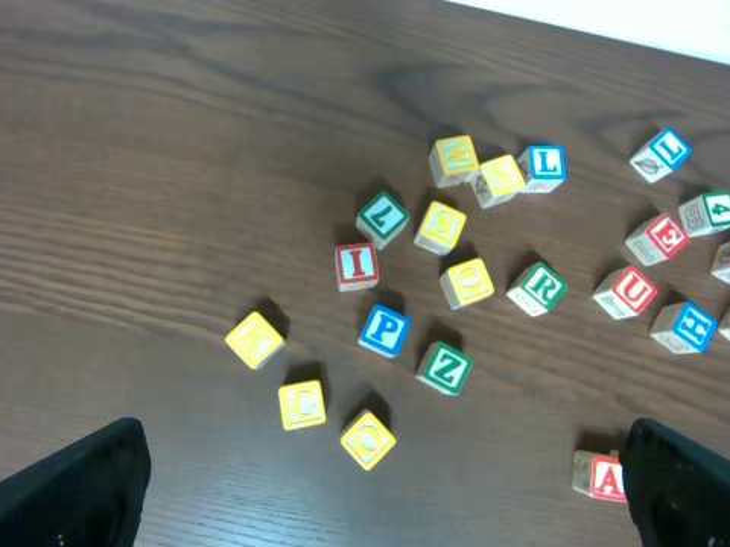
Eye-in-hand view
[request] Is the gripper going to be short of the blue block at column 388, row 325 even after moving 42 cm in the direction it points?
[reply] no
[request] To grab the yellow block at column 253, row 339, do I steer left or right?
[reply] left
[request] What left-right shift would put the TCP in line with the blue block at column 388, row 325?
[reply] right: 0.6 cm
[request] Robot self-check: advance 10 cm in gripper direction; still short of the yellow block at column 253, row 339?
[reply] yes
